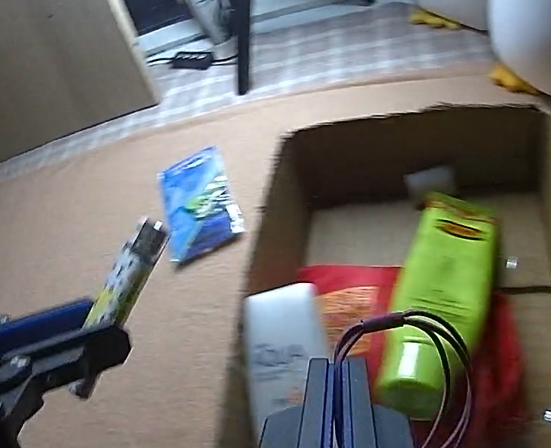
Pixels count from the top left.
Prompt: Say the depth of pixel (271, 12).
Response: 0.549 meters

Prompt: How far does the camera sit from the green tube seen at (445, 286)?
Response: 0.210 meters

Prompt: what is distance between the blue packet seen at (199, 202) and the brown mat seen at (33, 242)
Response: 0.219 meters

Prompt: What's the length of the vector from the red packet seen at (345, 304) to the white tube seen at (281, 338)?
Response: 0.039 meters

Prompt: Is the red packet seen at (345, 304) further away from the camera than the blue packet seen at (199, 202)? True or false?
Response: false

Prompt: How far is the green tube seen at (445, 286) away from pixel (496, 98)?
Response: 0.210 meters

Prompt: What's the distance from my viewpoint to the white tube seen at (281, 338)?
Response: 0.208 meters

